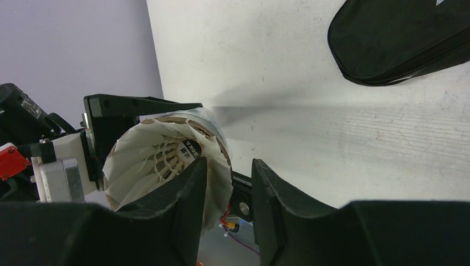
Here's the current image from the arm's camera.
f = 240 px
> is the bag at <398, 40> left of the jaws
No
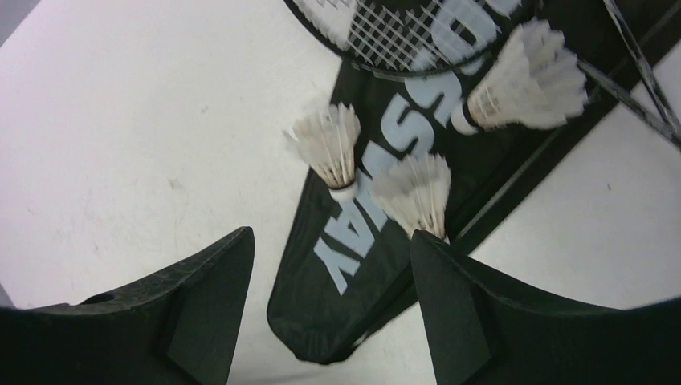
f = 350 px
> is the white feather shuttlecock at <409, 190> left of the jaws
No
